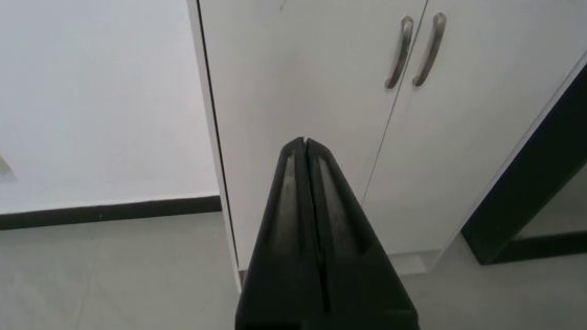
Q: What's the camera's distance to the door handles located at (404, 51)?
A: Around 38.5 cm
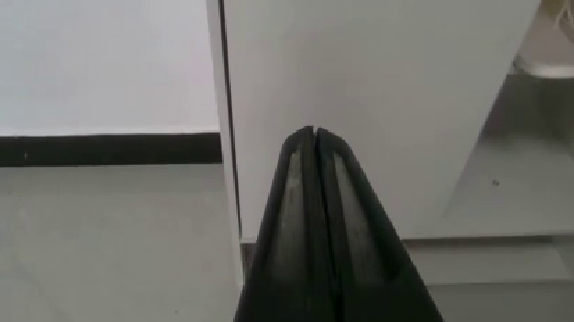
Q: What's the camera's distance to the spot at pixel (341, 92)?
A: Around 37.6 cm
